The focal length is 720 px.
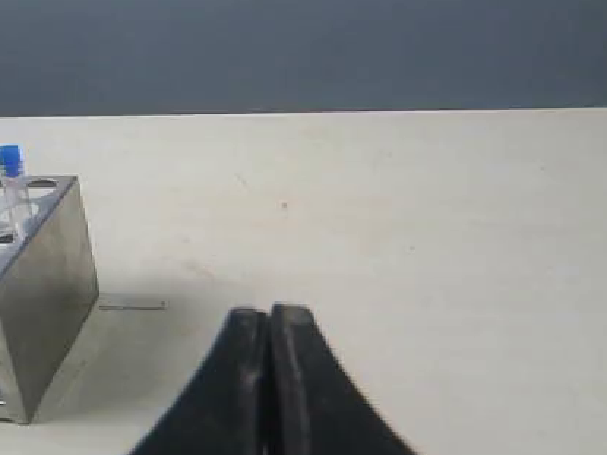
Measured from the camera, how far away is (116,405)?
15.25 inches

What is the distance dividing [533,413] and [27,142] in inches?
19.82

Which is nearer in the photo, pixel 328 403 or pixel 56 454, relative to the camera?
pixel 328 403

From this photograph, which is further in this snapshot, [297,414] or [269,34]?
[269,34]

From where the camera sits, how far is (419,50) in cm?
87.5

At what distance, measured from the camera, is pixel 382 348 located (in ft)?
1.363

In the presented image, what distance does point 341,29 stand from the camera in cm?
86.6

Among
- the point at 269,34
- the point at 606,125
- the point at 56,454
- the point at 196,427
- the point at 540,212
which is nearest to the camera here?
the point at 196,427

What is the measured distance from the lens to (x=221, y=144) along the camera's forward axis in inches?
25.37

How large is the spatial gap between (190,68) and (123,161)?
32.0 centimetres

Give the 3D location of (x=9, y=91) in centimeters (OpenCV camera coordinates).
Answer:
(-39.7, -18.3, 95.1)

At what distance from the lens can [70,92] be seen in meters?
0.942

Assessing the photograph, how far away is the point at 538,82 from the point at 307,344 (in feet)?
2.827

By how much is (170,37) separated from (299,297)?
54.2cm

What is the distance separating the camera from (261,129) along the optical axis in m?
0.666

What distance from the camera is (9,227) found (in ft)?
1.239

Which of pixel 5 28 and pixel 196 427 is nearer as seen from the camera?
pixel 196 427

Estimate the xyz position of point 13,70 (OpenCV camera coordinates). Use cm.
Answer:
(-38.4, -20.7, 93.3)

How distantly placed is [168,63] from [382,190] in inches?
17.94

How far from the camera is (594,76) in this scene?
88.4 cm

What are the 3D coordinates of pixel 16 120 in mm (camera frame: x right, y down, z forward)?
(-287, -107, 707)

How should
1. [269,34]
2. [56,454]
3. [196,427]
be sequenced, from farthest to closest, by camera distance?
[269,34], [56,454], [196,427]

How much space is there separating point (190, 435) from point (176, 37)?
86.1 centimetres
